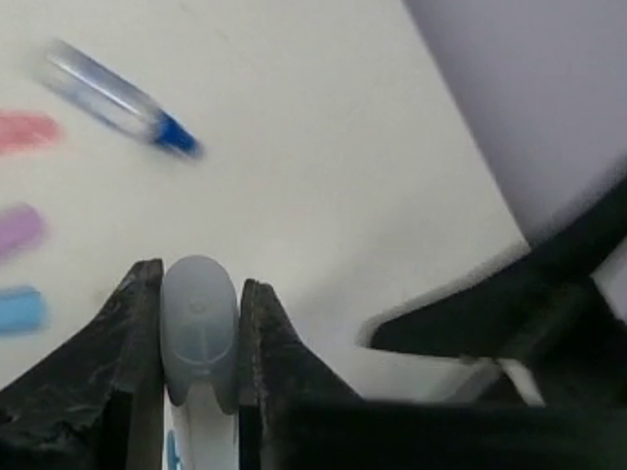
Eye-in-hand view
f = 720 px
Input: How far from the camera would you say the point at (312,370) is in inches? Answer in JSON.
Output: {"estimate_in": 3.7}
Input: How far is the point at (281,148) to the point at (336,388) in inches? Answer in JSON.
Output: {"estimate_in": 21.4}
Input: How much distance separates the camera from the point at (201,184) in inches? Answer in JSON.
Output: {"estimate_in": 21.9}
